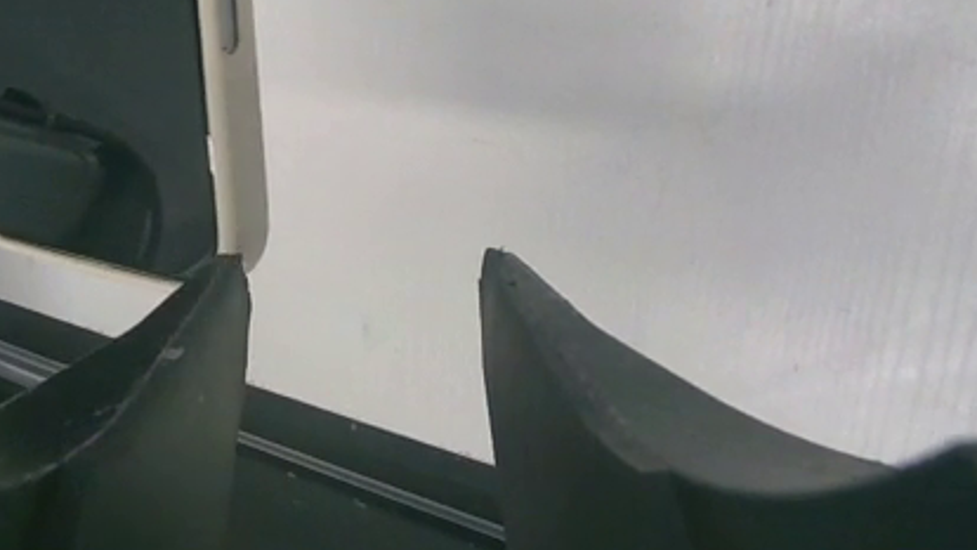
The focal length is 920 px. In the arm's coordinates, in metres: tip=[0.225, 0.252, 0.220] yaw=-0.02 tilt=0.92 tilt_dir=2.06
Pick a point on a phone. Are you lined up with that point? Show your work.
Phone: pixel (102, 69)
Spot straight below the gripper: (686, 156)
Error right in the picture ≈ -0.046 m
Error up in the picture ≈ 0.032 m
Picture right, in the arm's axes = (cos(yaw), sin(yaw)) = (cos(-0.02), sin(-0.02)) = (1.000, -0.020)
Picture up, in the arm's axes = (-sin(yaw), cos(yaw)) = (0.020, 1.000)
Move = error right × picture right + error up × picture up = -0.046 × (1.000, -0.020) + 0.032 × (0.020, 1.000) = (-0.045, 0.033) m
Target = tip + move = (0.225, 0.252) + (-0.045, 0.033) = (0.180, 0.285) m
Distance to move = √((-0.045)² + 0.033²) = 0.056 m
Lined up (within 0.02 m)? 0.056 ≥ 0.02, so no
